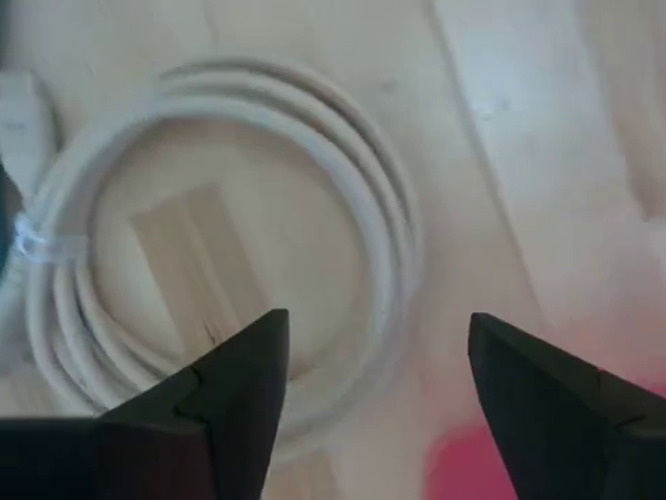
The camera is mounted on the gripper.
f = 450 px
Where along the depth axis is the spot at pixel x=10, y=313, counting from the camera (inches)? Digits only. -> 6.9
Could you estimate how far the spot at pixel x=382, y=70 is from the camera (inches)? Digits only. -> 6.3
So how far away from us is the spot at pixel x=483, y=79 in this picture (inches)? Digits only. -> 6.2
Work out how far the spot at pixel x=607, y=284 is from the camera's viewpoint. Give it in inches. Digits only. -> 6.4
